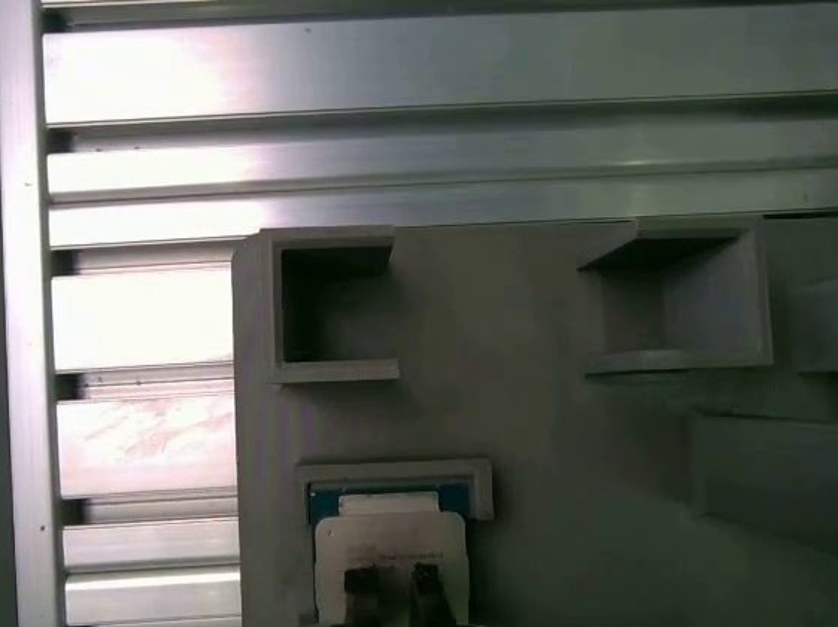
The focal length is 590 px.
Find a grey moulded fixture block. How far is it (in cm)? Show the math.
Location: (683, 289)
Opposite edges: (602, 301), (767, 291)
Span in the image = sqrt((767 - 602)**2 + (301 - 291)**2) = 165 px
Physical span ~ 4.7 cm
Depth = focal length * physical span / span in the image = 590 * 4.7 / 165 = 16.8 cm
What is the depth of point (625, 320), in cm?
18.5
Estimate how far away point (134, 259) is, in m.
0.19
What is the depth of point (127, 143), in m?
0.19
